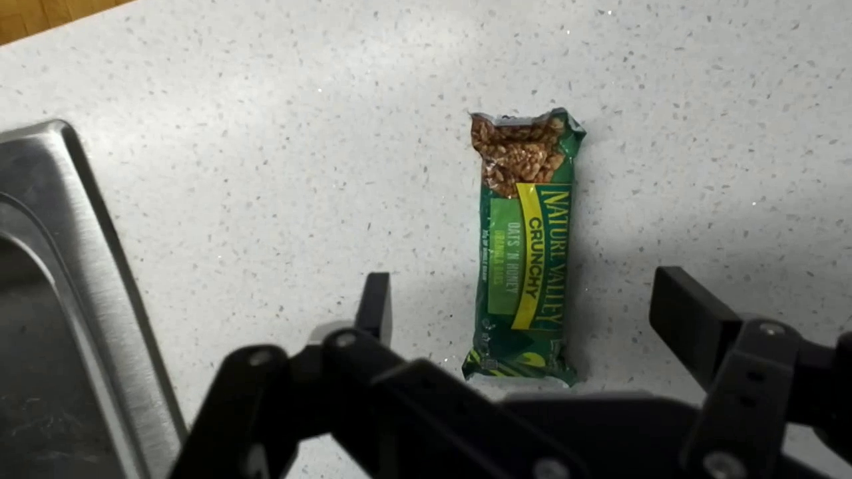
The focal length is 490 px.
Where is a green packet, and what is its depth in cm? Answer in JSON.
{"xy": [528, 147], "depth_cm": 20.8}
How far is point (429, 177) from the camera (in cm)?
23.6
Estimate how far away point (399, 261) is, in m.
0.244
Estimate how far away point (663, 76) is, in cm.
22.0
